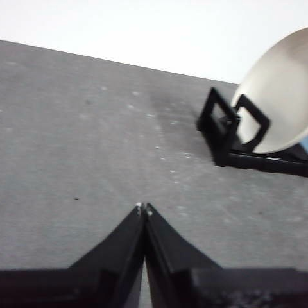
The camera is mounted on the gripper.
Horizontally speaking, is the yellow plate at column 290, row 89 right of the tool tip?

Yes.

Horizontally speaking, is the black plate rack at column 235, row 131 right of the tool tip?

Yes.

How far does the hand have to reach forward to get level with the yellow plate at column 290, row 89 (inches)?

~13.7 in.

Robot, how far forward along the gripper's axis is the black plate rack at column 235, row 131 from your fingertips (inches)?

~11.1 in.

